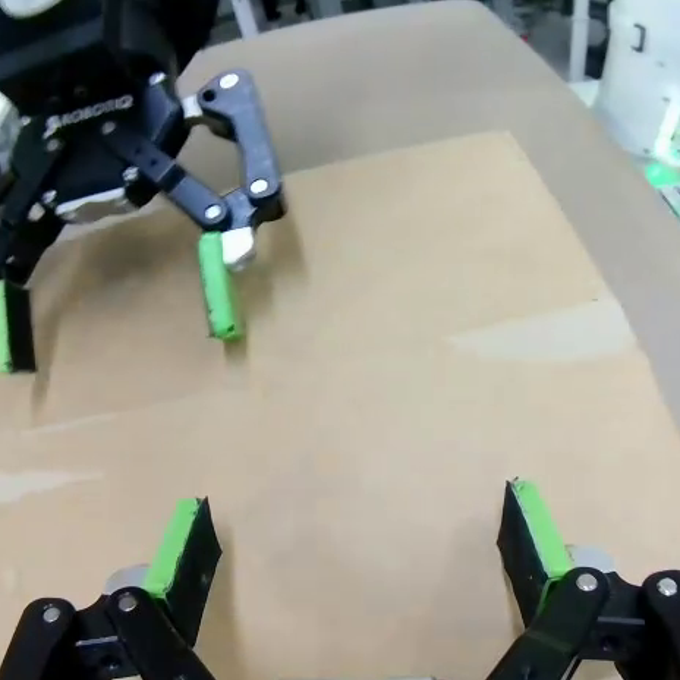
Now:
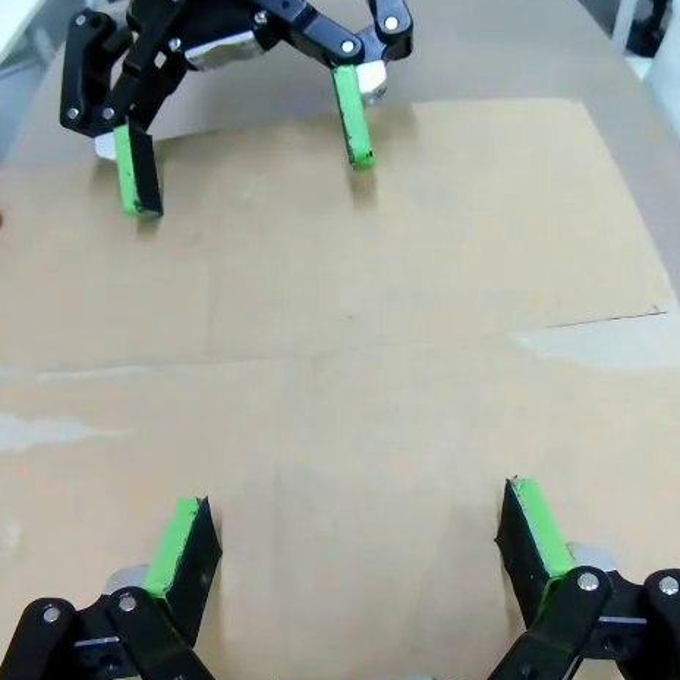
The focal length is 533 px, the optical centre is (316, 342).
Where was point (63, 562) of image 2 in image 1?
hidden
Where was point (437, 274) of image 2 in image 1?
[373, 311]
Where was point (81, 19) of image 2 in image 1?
moved
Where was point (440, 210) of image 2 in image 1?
[374, 253]
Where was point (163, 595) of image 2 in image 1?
on the gripper
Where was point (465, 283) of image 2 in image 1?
[399, 316]
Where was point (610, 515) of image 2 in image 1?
[556, 511]
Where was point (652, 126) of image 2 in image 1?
[598, 146]
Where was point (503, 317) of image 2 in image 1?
[436, 342]
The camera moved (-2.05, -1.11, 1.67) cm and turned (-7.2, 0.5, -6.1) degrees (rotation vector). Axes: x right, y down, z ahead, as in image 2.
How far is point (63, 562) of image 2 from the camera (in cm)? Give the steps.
Match in image 1: hidden, so can't triangulate
Depth: about 15.1 cm
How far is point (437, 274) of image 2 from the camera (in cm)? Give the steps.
Match in image 1: (373, 311)
Lens distortion: small
Without the rotation = (373, 311) rotated by (7.2, -0.5, 6.1) degrees = (376, 249)
Parallax in x = 376 - 437 = -61 px
Pixels from centre = 376 - 316 = 60 px
Depth = (focal length * move right - pixels from centre * move ahead) / parallax = (533 * (-2.05) - 60 * 1.67) / (-61) = (-1092.65 - 100.2) / (-61) = -1192.85 / (-61) = 19.6 cm
